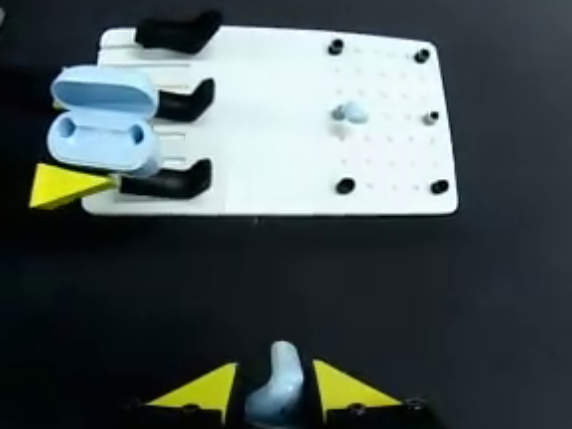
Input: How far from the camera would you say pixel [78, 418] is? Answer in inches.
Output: Its depth is about 10.5 inches.
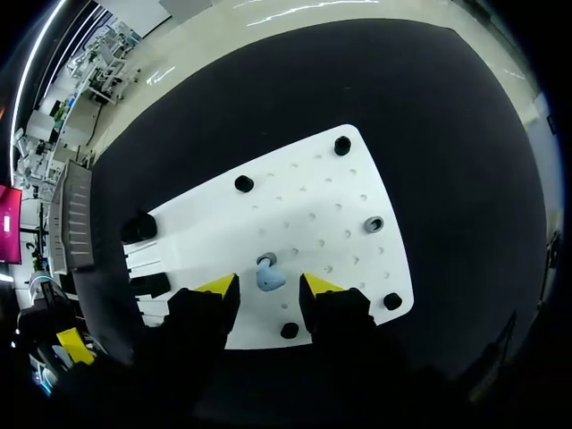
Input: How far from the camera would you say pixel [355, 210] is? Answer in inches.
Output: Its depth is about 5.0 inches.
